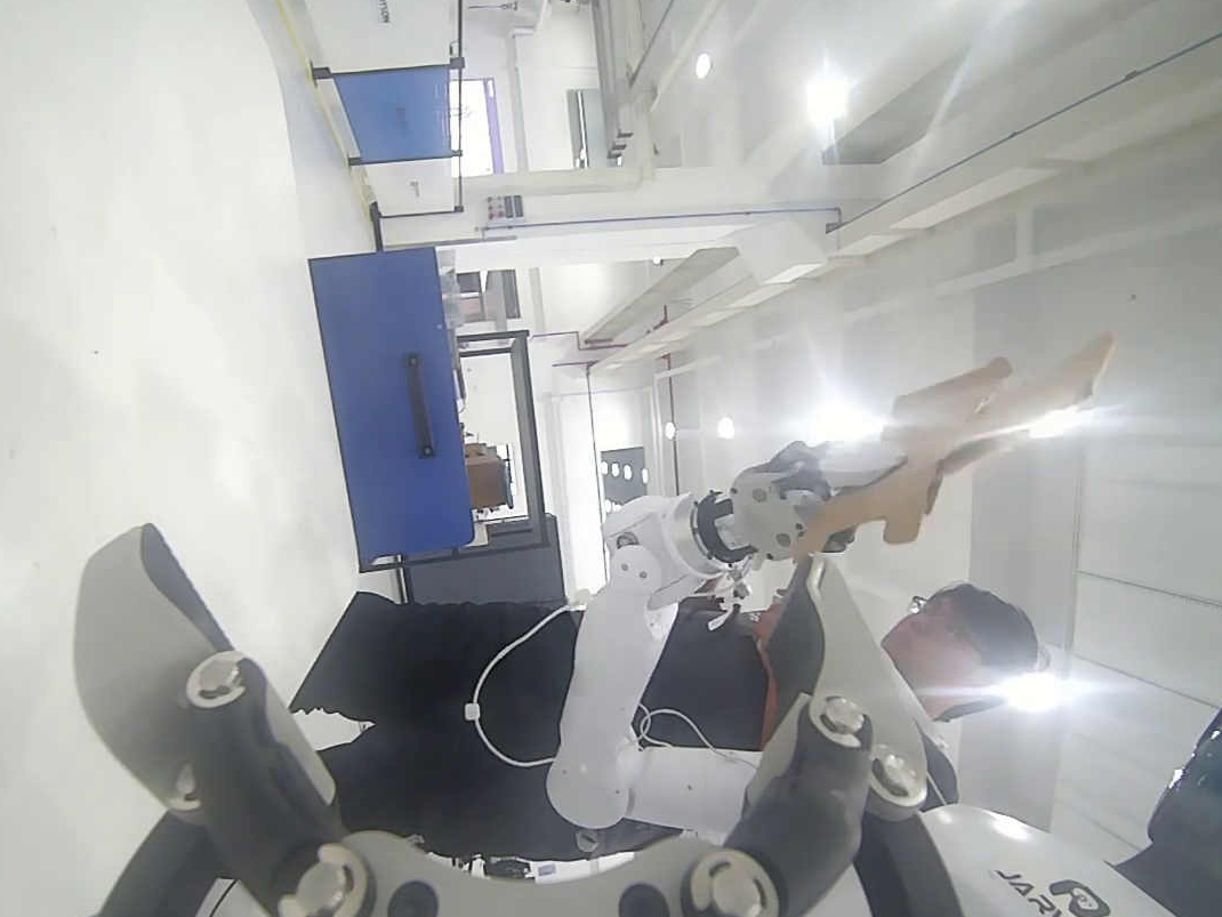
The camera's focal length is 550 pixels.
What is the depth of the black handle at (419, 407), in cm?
70.7
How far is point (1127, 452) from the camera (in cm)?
374.1
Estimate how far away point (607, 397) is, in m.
7.594
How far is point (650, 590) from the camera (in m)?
0.514
